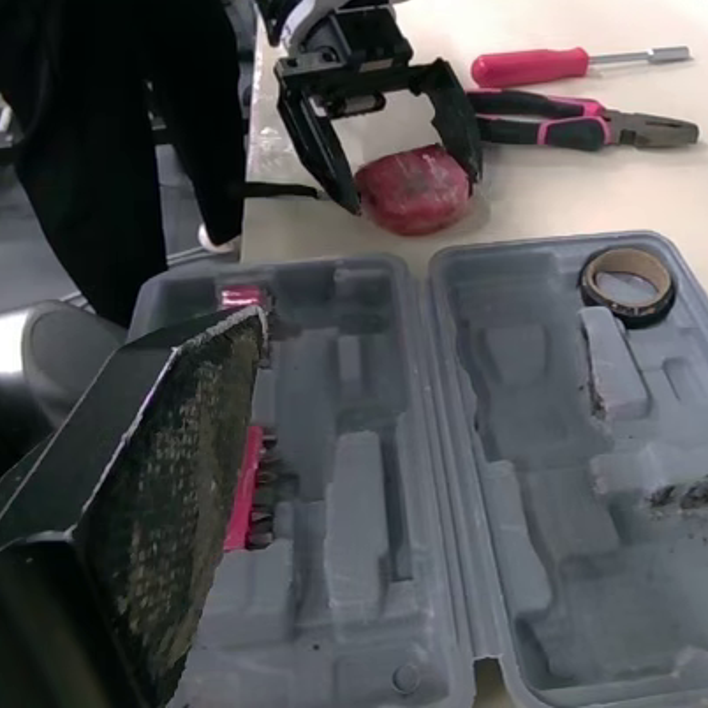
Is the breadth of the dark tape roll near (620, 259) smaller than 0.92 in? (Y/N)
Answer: N
